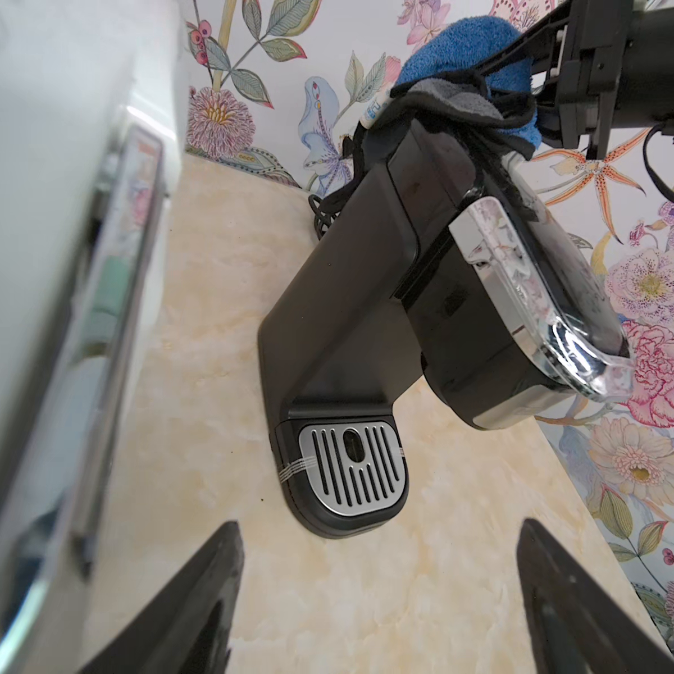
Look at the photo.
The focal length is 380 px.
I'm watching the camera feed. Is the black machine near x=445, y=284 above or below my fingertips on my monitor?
Above
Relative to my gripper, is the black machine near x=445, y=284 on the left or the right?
Right
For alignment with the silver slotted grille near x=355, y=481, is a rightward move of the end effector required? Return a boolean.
False
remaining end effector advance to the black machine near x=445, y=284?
128 millimetres
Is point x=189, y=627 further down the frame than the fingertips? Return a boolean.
True
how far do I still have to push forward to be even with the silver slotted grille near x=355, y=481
151 millimetres
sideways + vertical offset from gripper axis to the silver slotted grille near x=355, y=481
Left by 21 millimetres, then down by 145 millimetres
